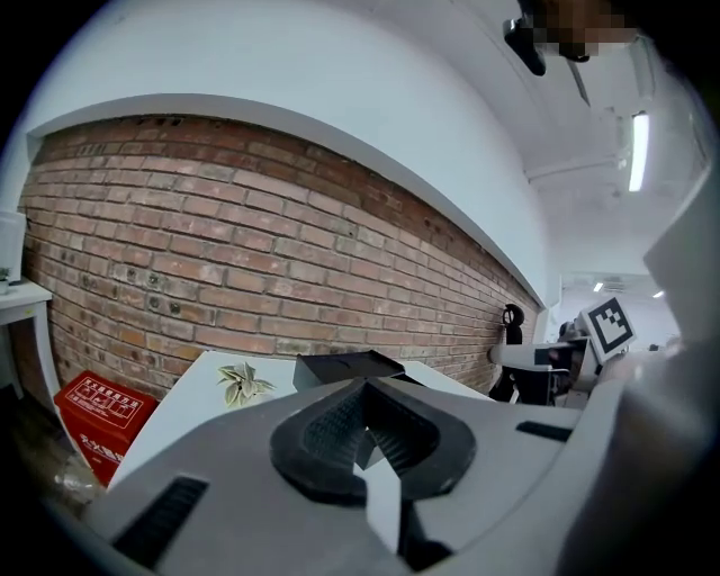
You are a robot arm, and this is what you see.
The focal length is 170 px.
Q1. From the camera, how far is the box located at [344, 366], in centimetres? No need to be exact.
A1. 38 centimetres

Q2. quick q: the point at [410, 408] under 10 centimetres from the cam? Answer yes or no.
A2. Yes

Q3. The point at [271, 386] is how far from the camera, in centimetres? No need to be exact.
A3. 25 centimetres

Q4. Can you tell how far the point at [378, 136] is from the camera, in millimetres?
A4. 421 millimetres

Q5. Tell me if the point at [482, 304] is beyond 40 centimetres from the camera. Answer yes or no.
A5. Yes

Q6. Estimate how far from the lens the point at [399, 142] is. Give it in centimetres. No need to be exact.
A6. 46 centimetres

